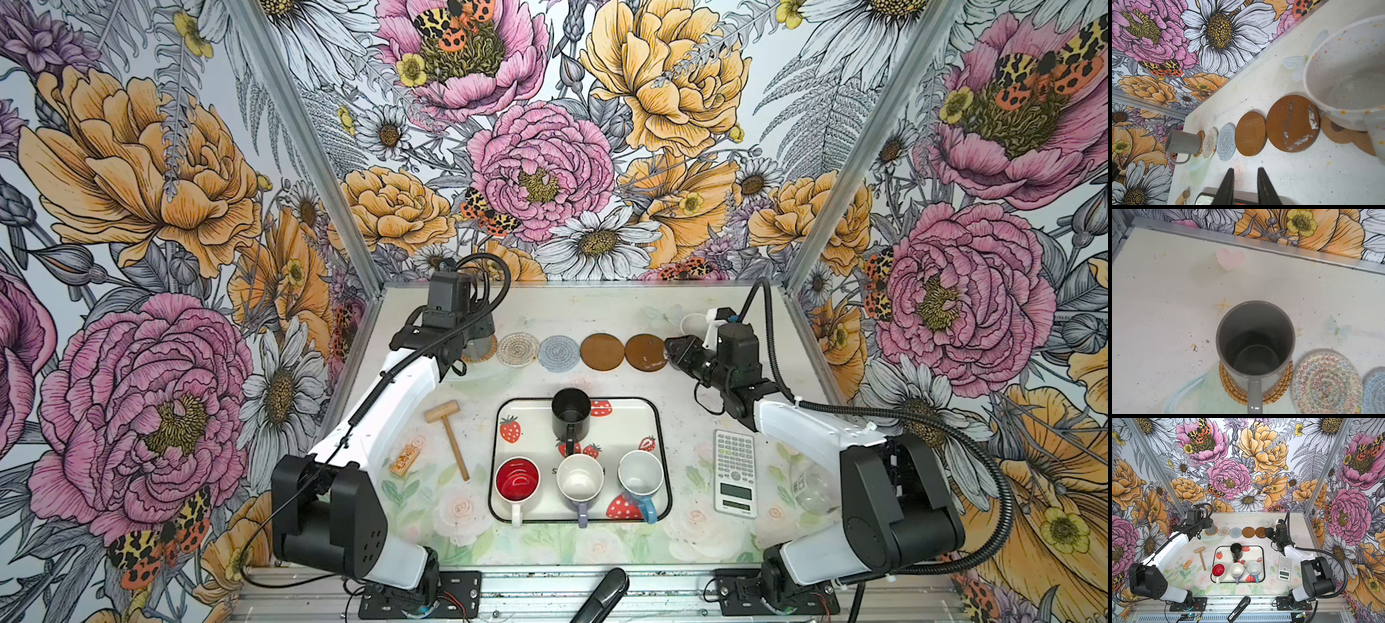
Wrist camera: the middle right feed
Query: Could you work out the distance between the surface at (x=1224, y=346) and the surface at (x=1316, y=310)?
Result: Straight line: 19.5 centimeters.
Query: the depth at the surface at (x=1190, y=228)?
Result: The depth is 49.6 centimeters.
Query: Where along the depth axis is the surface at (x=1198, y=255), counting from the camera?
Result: Roughly 44.0 centimeters from the viewpoint.
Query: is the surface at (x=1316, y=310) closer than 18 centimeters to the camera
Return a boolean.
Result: False
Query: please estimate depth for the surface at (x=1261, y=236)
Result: It's 47.2 centimeters away.
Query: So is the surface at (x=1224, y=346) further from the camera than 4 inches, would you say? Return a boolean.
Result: True
